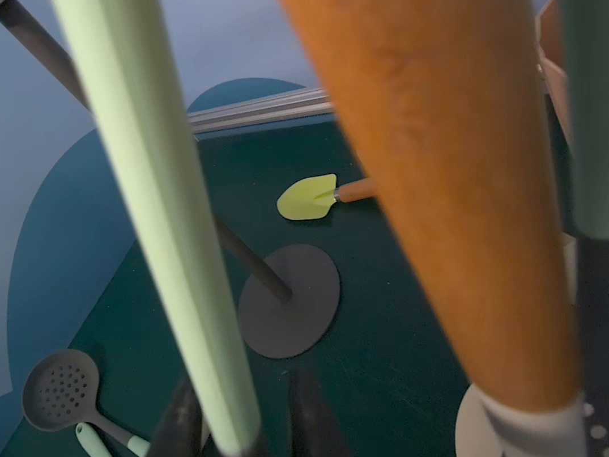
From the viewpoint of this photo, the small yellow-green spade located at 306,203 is 568 mm away.
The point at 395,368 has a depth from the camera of 400 mm.
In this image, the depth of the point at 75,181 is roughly 648 mm.
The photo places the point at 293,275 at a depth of 507 mm.
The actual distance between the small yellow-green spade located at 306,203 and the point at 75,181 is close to 440 mm.
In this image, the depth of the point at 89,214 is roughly 676 mm.
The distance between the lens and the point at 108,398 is 536 mm.
